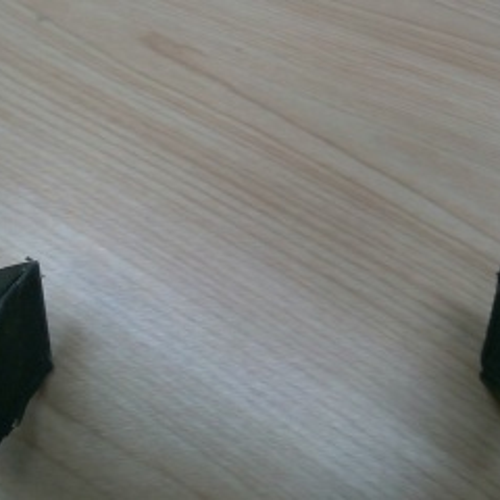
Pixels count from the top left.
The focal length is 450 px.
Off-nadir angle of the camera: 27 degrees
